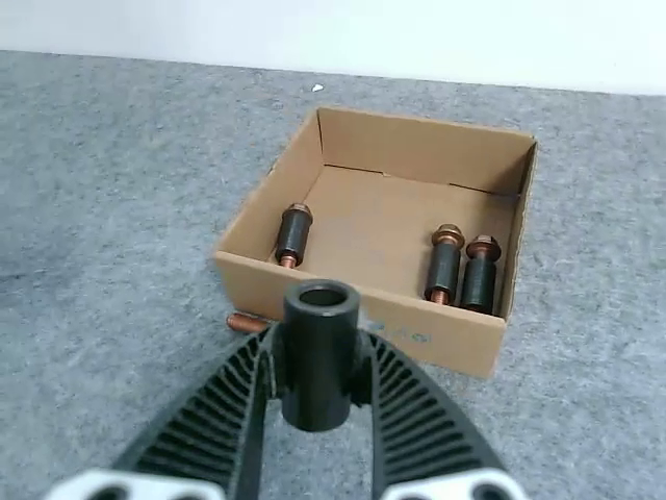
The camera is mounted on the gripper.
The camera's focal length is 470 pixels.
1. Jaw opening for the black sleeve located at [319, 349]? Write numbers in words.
two centimetres
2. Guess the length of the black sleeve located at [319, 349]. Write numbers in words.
four centimetres
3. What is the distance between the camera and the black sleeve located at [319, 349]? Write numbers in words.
eleven centimetres
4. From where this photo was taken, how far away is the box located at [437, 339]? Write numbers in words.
twenty-three centimetres
